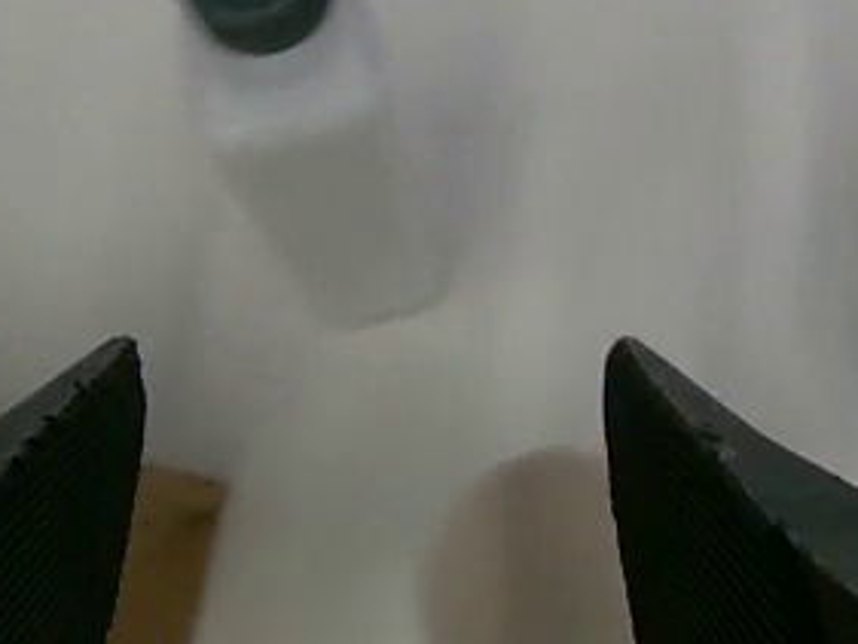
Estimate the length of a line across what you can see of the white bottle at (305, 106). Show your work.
Physical size ≈ 4.5 cm
Edge pixels: (205, 135), (387, 83)
Size in pixels = √((387 - 205)² + (135 - 83)²) = 189 px
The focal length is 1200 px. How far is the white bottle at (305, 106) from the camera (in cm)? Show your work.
Distance = focal length × physical size / size in pixels = 1200 × 4.5 / 189 = 28.6 cm
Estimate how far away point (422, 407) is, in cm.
41.1
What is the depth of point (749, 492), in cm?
9.6
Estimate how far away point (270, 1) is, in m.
0.27
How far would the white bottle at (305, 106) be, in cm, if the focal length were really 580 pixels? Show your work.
Distance = focal length × physical size / size in pixels = 580 × 4.5 / 189 = 13.8 cm
